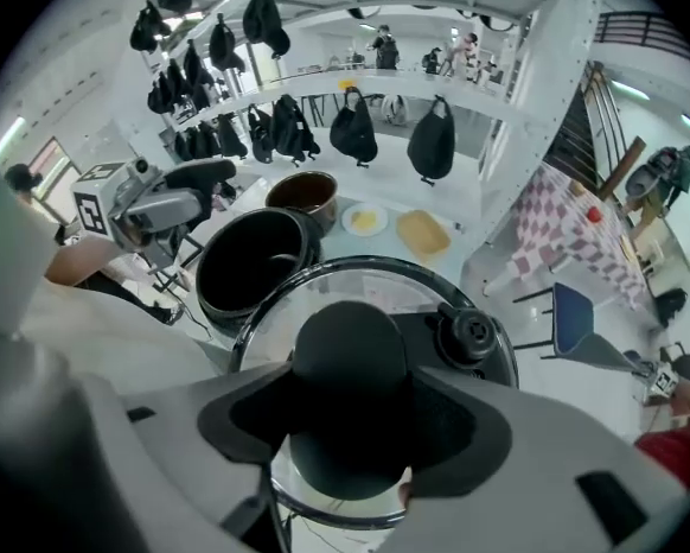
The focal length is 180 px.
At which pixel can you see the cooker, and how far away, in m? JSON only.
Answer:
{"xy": [256, 268], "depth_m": 0.388}

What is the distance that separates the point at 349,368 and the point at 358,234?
49.0 cm

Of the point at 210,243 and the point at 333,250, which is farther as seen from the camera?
the point at 333,250

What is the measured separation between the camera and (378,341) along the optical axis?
9.8 cm

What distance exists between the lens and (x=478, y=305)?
40.48 inches

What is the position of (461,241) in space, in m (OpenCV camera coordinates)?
(0.372, -0.114, 0.502)

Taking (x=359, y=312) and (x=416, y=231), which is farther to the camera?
(x=416, y=231)

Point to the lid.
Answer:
(332, 293)

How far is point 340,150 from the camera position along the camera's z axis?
21.76 inches

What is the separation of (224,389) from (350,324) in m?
0.072

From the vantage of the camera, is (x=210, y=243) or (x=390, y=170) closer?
(x=210, y=243)

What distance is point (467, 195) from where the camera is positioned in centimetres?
66.0

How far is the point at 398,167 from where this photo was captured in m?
0.764

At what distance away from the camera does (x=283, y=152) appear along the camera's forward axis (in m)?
0.637

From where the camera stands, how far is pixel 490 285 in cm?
98.5

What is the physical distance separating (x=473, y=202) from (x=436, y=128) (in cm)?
41.7

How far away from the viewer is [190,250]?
1559 millimetres

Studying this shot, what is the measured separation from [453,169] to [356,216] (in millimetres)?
659

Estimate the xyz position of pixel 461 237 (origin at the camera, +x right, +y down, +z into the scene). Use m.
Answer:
(0.377, -0.127, 0.508)
